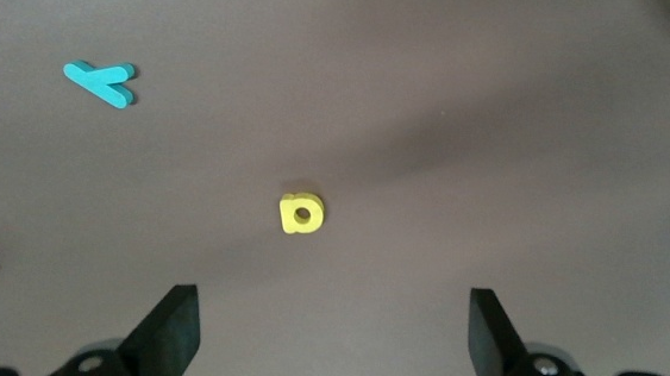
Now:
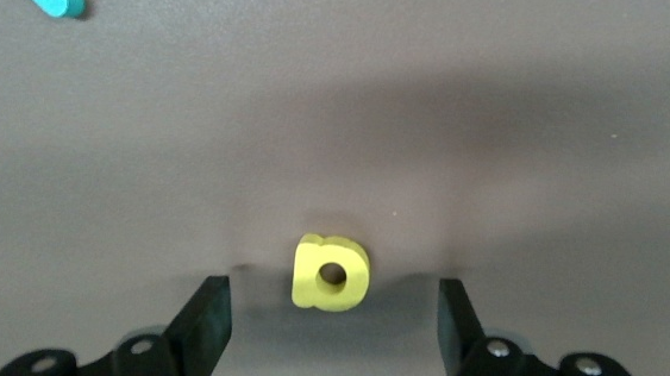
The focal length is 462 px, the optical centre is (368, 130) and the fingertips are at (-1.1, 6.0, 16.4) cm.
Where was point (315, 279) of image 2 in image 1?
[294, 216]
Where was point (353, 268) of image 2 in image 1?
[313, 208]
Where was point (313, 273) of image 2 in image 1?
[292, 213]
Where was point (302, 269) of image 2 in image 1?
[285, 213]
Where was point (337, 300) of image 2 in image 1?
[309, 226]
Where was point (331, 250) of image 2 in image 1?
[300, 201]
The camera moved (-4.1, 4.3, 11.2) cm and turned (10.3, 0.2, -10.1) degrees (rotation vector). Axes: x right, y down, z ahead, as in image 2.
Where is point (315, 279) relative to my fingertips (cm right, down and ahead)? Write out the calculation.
Same point in image 1: (294, 216)
Lens distortion: small
With the camera's turn undone = (294, 216) rotated by (-10.3, -0.2, 10.1) degrees = (266, 290)
Parallax in x = 266 - 315 = -49 px
Pixels from centre = 266 - 368 = -102 px
Depth = (focal length * move right - pixels from centre * move ahead) / parallax = (462 * (-4.1) - (-102) * 11.2) / (-49) = (-1894.2 - (-1142.4)) / (-49) = -751.8 / (-49) = 15.3 cm
Right of the camera = (x - centre x) * depth / focal length = (315 - 368) * 15.3 / 462 = -1.8 cm
Down from the camera = (y - centre y) * depth / focal length = (279 - 130) * 15.3 / 462 = 4.9 cm
From the fingertips = (right, down, depth) - fingertips = (-1.8, 4.9, 15.3) - (-1.1, 6.0, 16.4) = (-0.7, -1.1, -1.1) cm
Between the fingers? maybe
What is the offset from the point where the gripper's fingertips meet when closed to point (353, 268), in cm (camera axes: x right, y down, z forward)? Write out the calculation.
Same point in image 1: (313, 208)
Lens distortion: small
With the camera's turn undone = (313, 208) rotated by (-10.3, -0.2, 10.1) degrees = (288, 285)
Parallax in x = 288 - 353 = -65 px
Pixels from centre = 288 - 368 = -80 px
Depth = (focal length * move right - pixels from centre * move ahead) / parallax = (462 * (-4.1) - (-80) * 11.2) / (-65) = (-1894.2 - (-896)) / (-65) = -998.2 / (-65) = 15.4 cm
Right of the camera = (x - centre x) * depth / focal length = (353 - 368) * 15.4 / 462 = -0.5 cm
Down from the camera = (y - centre y) * depth / focal length = (268 - 130) * 15.4 / 462 = 4.6 cm
From the fingertips = (right, down, depth) - fingertips = (-0.5, 4.6, 15.4) - (-1.1, 6.0, 16.4) = (0.6, -1.4, -1.0) cm
Between the fingers? maybe
